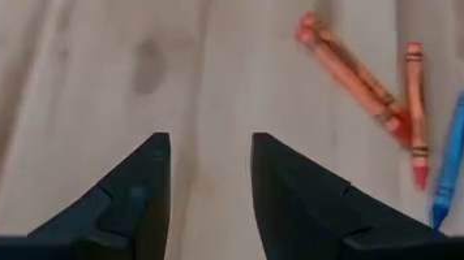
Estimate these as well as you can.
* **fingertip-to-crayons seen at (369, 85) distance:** 18.3 centimetres
